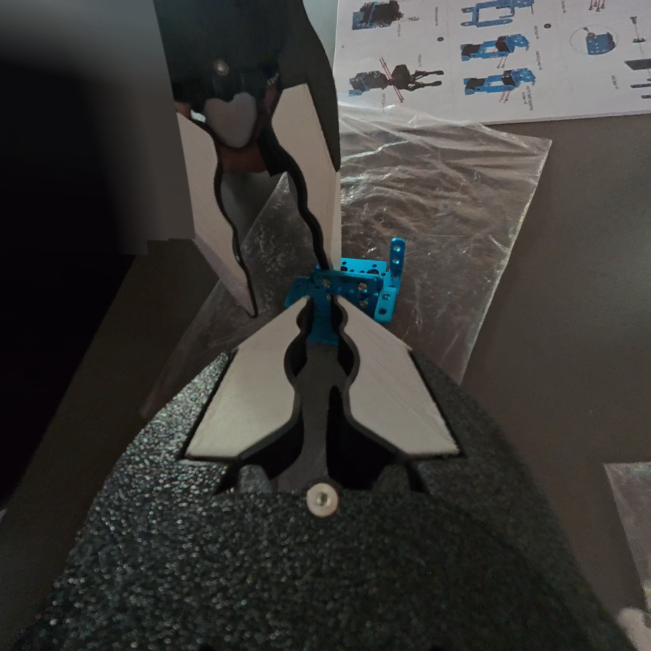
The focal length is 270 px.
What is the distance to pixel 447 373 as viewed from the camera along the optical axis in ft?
0.534

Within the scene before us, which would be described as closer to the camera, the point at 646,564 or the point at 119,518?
the point at 119,518

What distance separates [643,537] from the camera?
0.130m

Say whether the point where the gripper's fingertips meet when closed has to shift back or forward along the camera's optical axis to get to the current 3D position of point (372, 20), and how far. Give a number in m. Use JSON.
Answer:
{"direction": "forward", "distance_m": 0.107}

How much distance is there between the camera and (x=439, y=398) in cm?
7.7

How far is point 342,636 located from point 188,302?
20.0 centimetres

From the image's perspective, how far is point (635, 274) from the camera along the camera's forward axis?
165 millimetres

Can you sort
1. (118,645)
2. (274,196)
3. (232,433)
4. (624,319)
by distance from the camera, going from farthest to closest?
(274,196)
(624,319)
(232,433)
(118,645)

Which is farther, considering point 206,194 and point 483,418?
point 206,194

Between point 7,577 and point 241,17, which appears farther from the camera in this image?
point 7,577

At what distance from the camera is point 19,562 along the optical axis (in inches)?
6.35

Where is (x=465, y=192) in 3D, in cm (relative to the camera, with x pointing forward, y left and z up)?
(19.6, -10.0, 9.6)

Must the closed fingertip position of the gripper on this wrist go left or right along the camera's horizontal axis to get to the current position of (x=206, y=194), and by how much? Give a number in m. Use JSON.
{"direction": "left", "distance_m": 0.057}

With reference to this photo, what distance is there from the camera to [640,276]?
0.538ft

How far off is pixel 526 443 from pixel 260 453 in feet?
0.499

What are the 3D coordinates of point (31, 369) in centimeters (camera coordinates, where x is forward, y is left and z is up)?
(17.7, 19.0, -2.8)

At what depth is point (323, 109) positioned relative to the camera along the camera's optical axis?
0.136 meters

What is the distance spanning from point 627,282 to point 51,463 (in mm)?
377

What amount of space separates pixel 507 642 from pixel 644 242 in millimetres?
238

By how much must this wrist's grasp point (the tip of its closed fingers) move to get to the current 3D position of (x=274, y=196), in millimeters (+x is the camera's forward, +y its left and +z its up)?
(65, 40, 87)

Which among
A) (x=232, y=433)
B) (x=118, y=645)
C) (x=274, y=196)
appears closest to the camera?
(x=118, y=645)

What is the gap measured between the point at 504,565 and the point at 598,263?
20.4 cm

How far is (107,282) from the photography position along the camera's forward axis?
0.685 feet

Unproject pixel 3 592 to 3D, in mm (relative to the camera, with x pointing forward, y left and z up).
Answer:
(157, 185, -154)

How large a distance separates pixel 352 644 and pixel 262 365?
0.212 feet

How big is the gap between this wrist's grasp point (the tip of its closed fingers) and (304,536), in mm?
117

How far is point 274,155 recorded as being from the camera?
0.474 ft
